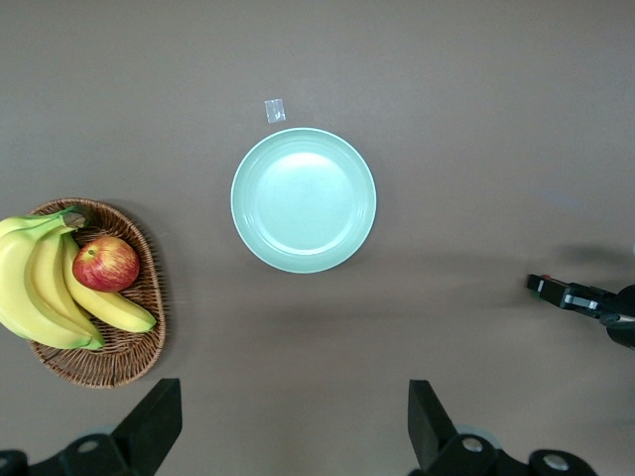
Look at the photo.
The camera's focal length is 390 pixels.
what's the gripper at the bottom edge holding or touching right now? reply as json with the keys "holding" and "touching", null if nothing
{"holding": null, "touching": null}
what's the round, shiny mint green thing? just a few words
a plate
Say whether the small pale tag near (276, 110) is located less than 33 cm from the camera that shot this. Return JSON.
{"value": false}
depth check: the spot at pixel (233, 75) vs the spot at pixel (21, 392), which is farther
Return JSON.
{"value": "spot at pixel (21, 392)"}
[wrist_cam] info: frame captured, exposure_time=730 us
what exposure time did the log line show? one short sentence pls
the exposure time was 730 us.
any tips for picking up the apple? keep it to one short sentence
grip it gently around its sides so it doesn't bruise or roll away.
